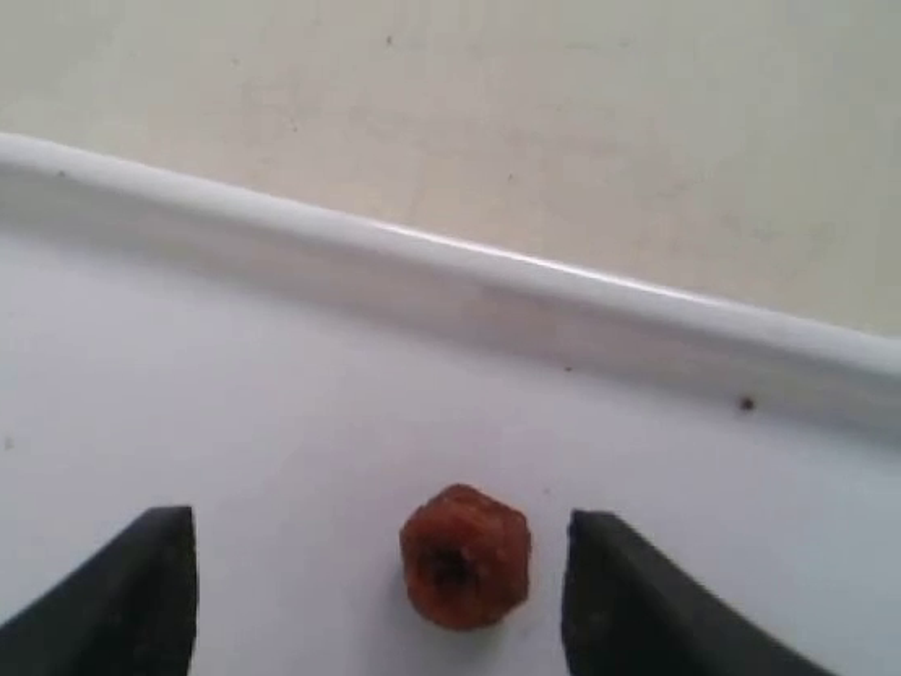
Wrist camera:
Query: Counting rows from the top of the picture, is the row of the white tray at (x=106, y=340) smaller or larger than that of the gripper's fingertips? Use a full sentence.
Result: The row number is smaller for the white tray at (x=106, y=340).
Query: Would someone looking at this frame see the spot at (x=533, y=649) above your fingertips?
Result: No.
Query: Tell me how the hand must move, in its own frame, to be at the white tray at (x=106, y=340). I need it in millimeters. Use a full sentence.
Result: The displacement from the fingertips to the white tray at (x=106, y=340) in the end-effector frame is 64 mm to the left, 11 mm up and 71 mm forward.
